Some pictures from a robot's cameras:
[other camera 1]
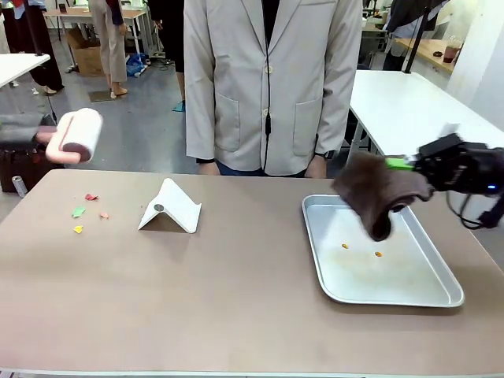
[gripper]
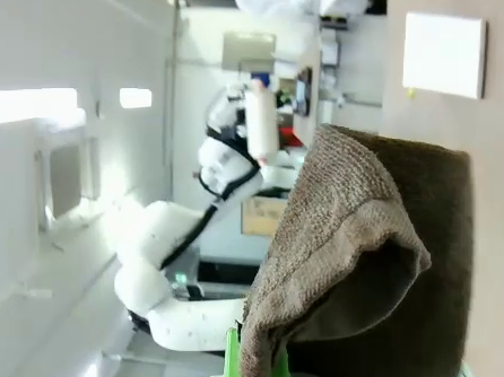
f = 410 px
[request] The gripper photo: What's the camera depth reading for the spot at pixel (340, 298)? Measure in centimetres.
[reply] Roughly 12 cm
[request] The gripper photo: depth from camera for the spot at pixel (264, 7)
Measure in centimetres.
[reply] Roughly 211 cm
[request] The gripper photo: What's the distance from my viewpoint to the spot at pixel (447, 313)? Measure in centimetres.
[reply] Roughly 13 cm
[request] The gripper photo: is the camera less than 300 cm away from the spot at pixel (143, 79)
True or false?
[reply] False
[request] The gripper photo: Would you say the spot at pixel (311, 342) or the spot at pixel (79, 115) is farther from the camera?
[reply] The spot at pixel (79, 115)
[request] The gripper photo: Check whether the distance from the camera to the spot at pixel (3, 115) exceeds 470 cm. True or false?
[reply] False
